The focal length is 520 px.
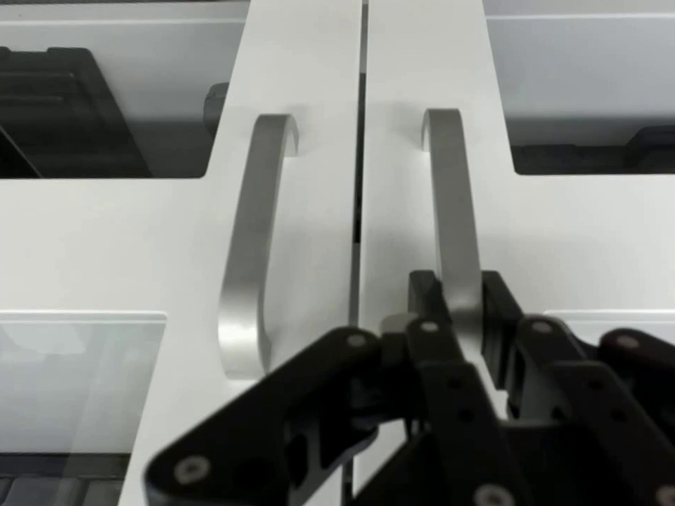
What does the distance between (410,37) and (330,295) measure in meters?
0.160

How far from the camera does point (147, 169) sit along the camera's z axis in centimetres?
50.9

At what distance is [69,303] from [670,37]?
433mm

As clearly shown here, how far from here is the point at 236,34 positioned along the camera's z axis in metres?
0.394

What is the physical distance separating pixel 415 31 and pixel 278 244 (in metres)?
0.151

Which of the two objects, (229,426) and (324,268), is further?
(324,268)

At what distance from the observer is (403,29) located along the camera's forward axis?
10.82 inches

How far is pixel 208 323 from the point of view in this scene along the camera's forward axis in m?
0.183

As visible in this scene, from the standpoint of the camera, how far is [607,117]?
440mm

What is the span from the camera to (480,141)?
0.226 meters

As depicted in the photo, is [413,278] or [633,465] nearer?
[633,465]

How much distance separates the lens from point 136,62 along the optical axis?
41.8cm

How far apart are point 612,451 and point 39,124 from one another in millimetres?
458

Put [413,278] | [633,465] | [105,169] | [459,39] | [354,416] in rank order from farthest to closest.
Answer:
1. [105,169]
2. [459,39]
3. [413,278]
4. [354,416]
5. [633,465]

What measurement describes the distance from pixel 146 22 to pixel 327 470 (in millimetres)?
382

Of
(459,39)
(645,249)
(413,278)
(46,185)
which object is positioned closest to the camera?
(413,278)

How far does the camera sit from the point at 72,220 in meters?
0.216

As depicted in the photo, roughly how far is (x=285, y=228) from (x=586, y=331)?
120mm

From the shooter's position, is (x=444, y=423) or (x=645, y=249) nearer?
(x=444, y=423)

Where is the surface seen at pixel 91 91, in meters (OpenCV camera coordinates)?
(-0.192, -0.126, 0.416)

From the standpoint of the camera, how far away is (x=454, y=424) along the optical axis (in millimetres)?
85

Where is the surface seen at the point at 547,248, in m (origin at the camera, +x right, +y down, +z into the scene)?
(0.080, -0.002, 0.192)

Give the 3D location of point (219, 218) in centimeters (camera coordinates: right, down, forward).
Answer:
(-4.7, -1.4, 20.9)
